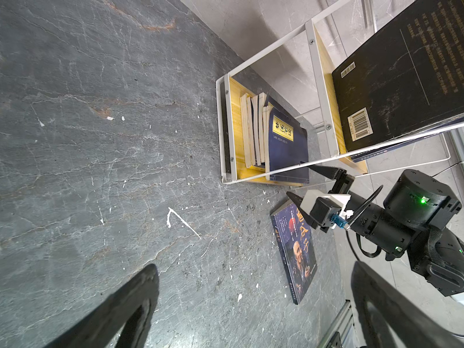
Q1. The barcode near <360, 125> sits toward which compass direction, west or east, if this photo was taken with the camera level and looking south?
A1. West

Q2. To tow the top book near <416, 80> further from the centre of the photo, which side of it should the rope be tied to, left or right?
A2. Right

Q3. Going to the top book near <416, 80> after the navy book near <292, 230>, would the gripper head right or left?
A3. Right

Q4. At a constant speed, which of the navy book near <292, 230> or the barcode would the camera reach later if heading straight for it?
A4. The navy book

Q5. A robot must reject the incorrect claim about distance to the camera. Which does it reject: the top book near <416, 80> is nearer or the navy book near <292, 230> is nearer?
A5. The navy book is nearer

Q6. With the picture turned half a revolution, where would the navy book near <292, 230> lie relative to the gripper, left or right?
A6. Left

